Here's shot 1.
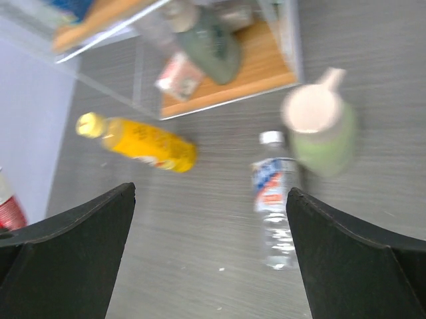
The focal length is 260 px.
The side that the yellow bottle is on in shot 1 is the left.
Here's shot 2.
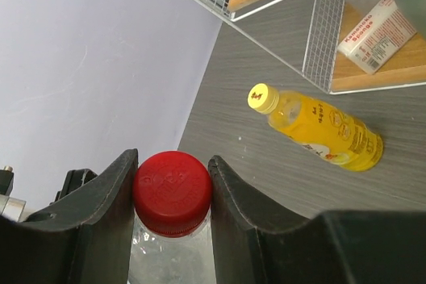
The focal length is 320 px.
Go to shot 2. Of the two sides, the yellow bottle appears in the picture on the right.
